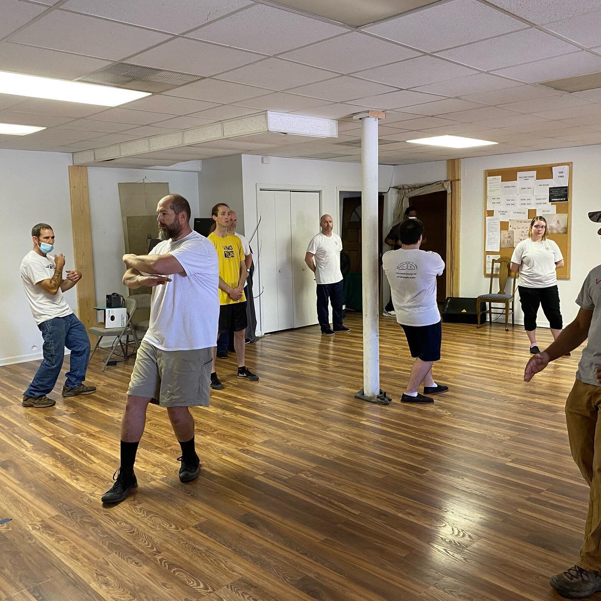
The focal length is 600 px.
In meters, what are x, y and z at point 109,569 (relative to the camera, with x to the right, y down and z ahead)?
(-0.86, 1.21, 2.71)

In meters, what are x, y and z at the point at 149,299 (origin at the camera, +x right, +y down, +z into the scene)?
(-1.90, -0.01, 7.55)

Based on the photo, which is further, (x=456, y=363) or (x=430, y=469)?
(x=456, y=363)

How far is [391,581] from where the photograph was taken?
8.42ft

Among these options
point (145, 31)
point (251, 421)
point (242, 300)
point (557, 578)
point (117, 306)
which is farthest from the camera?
point (117, 306)

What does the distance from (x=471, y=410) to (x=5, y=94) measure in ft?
14.1

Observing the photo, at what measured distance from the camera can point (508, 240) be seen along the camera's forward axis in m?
9.00

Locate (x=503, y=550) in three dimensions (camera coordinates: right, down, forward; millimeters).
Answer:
(940, 1161, 2785)

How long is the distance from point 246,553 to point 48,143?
18.3ft

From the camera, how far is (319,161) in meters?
9.13

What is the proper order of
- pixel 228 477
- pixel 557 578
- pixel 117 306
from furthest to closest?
pixel 117 306 → pixel 228 477 → pixel 557 578

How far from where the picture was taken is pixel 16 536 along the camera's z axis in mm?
3033

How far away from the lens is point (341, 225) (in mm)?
10633

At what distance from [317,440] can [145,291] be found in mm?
4606

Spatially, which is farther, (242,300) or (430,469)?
(242,300)

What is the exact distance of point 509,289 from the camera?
29.8 feet

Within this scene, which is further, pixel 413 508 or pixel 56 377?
pixel 56 377

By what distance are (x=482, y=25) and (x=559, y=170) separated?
5.90 metres

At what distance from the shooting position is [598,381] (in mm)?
2373

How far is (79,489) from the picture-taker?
357 cm

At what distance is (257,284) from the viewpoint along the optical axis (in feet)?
27.6

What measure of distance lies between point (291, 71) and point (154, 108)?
1564 mm

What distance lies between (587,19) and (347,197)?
7.74 meters
